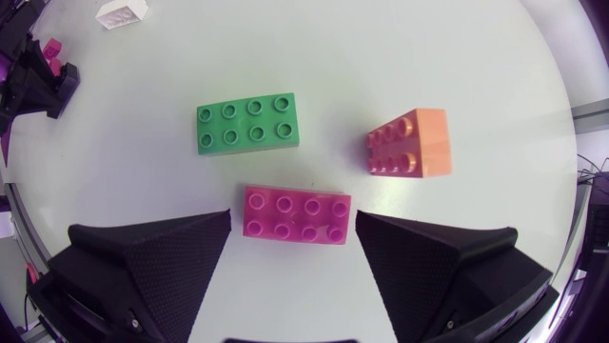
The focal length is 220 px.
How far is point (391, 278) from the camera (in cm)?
7.4
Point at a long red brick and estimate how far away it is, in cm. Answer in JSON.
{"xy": [296, 214], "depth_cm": 12.3}
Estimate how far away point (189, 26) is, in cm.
14.9
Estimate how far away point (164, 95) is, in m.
0.145
